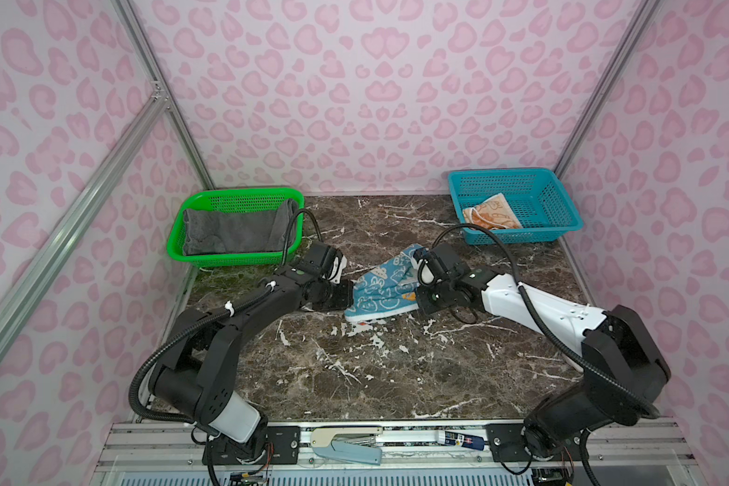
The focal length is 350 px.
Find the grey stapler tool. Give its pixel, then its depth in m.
(357, 442), 0.731 m
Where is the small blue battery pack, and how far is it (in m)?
(474, 442), 0.733 m
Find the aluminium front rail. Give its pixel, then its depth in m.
(434, 442), 0.759 m
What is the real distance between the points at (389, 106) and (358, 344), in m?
0.67
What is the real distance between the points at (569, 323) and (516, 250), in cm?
62.3
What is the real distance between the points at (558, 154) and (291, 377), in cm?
105.7
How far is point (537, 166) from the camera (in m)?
1.19
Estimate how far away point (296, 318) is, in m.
0.94
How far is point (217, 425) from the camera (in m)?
0.54
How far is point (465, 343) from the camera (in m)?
0.89
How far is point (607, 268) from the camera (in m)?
1.00
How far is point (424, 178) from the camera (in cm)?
122.1
